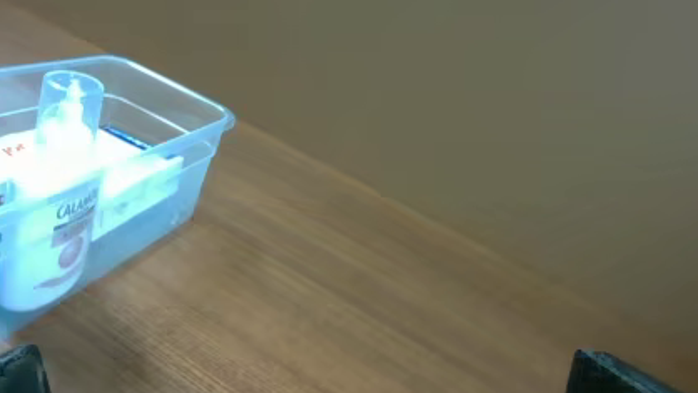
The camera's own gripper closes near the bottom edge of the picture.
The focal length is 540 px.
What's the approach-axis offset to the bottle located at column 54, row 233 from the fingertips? 17.8cm or so.
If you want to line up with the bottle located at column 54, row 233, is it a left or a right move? Left, as far as I can tell.
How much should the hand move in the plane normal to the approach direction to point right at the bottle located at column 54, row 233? Move 14.5cm left and 7.8cm down.
